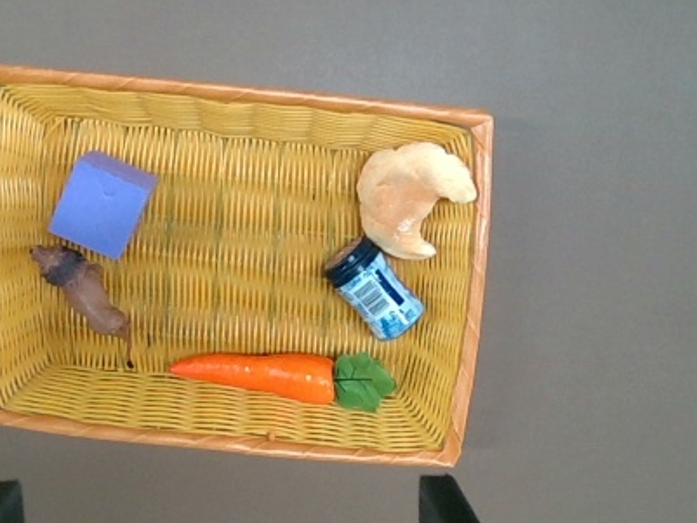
(1) Say how the jaws should travel, in their own frame, to arrive at the yellow basket at pixel (258, 165). (in mm) Digits only. Use signs: + is right and up and forward.
Solution: 6, 77, 415
(2) How far do the fingertips need to slide left or right to match up with the purple cube at pixel (108, 191) in mm? Digits only. Count right as positive.
Solution: -107
(3) you're the gripper. is the orange toy carrot at pixel (301, 377) less than 240 mm from your fingertips? (Y/N)
Solution: N
